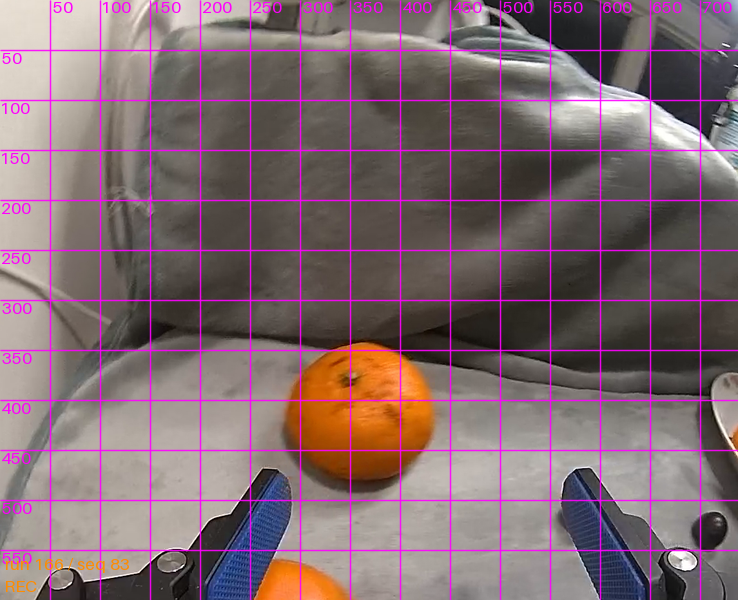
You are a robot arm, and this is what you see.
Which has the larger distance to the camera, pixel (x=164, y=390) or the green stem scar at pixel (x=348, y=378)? Pixel (x=164, y=390).
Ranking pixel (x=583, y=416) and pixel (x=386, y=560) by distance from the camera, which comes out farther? Pixel (x=583, y=416).
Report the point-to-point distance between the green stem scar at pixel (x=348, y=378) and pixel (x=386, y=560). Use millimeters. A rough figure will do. 86 millimeters.
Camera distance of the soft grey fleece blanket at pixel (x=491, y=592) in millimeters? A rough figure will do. 153 millimeters.
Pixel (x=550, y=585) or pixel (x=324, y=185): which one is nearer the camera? Pixel (x=550, y=585).
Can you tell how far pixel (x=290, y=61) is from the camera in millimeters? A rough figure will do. 207 millimeters.
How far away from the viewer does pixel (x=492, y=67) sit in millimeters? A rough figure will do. 186 millimeters.
